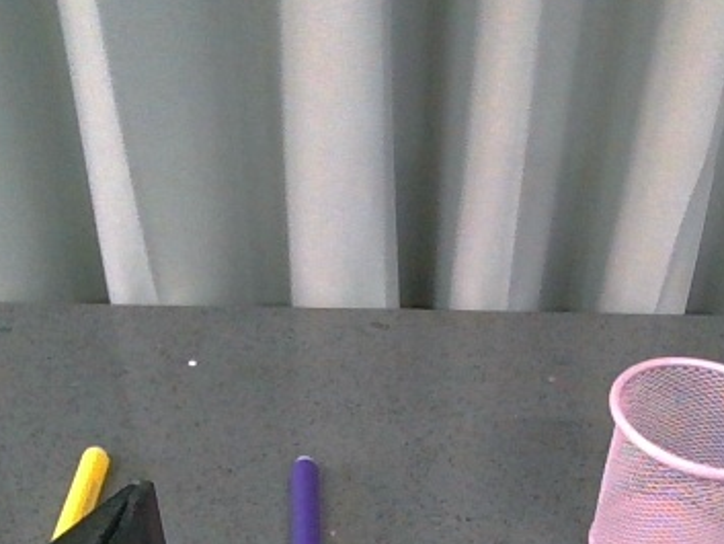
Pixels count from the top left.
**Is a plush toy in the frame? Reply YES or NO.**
NO

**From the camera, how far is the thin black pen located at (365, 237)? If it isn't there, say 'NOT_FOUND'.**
NOT_FOUND

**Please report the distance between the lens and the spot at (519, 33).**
Around 55.8 cm.

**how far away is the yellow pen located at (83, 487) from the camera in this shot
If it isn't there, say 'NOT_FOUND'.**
About 45.1 cm.

